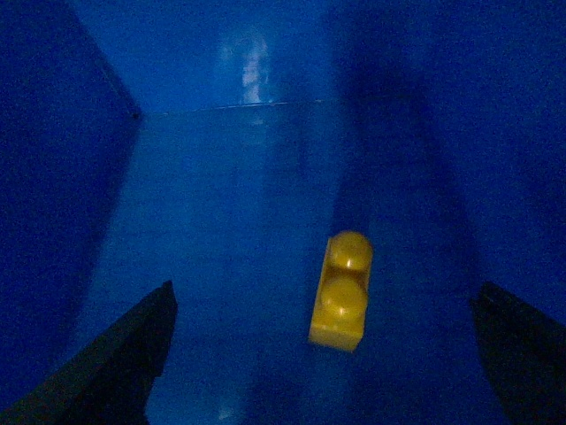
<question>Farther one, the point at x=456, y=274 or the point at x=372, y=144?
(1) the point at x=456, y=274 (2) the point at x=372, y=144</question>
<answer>2</answer>
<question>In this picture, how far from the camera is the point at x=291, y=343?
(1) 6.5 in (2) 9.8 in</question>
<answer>2</answer>
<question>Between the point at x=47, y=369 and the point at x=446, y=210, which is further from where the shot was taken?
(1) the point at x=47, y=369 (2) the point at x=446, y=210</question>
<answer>2</answer>
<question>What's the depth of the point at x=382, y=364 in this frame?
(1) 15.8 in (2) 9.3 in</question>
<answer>2</answer>
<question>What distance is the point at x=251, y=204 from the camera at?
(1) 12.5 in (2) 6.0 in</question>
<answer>1</answer>
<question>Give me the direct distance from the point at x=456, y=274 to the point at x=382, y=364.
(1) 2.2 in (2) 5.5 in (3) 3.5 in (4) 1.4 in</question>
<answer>3</answer>
